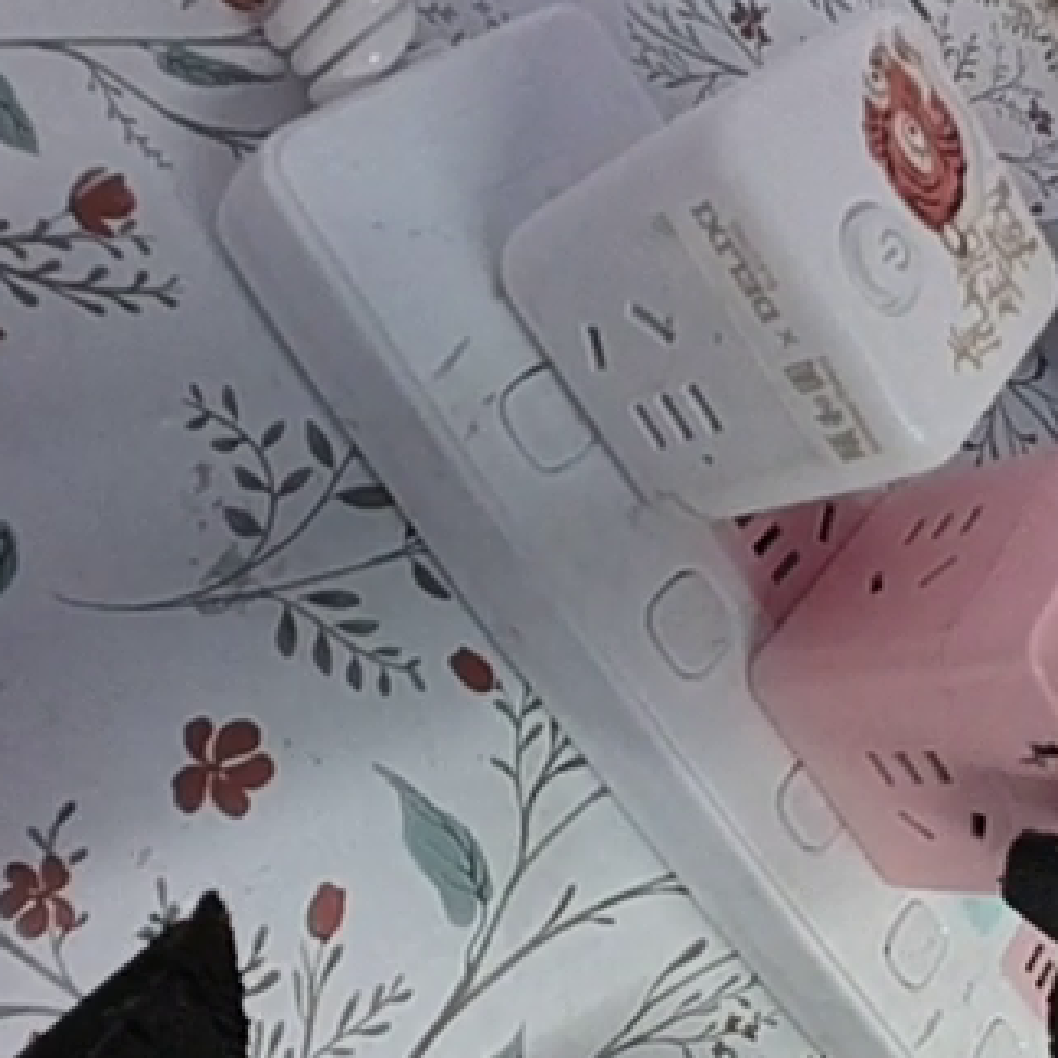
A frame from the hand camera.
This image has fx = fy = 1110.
If the photo were flipped upside down, which of the white adapter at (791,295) or the pink cube at (1017,654) would end up nearer the bottom edge?
Options: the pink cube | the white adapter
the white adapter
If a horizontal line swept down the image from its top edge, which would it touch first, the white adapter or the pink cube at (1017,654)?
Options: the pink cube | the white adapter
the white adapter
If the pink cube at (1017,654) were slid straight toward the white adapter, would it move right or left across the image?
Options: right | left
left
If the white adapter were pushed straight toward the pink cube at (1017,654), which way would it move from the camera's view, right or left?
Options: left | right
right
